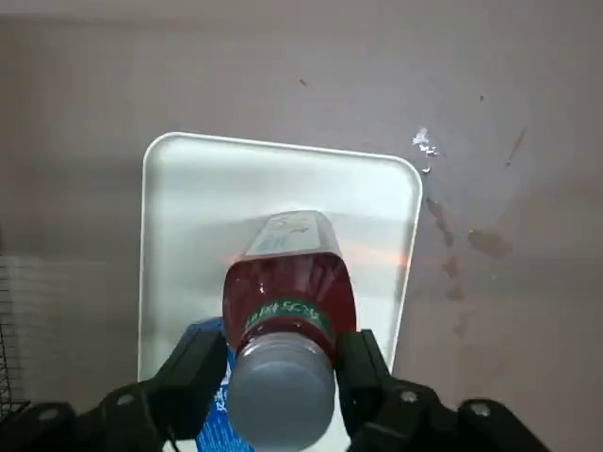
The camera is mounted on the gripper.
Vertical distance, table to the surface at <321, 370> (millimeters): 245
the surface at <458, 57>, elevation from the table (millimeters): 0
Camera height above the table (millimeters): 357
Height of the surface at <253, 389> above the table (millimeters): 248
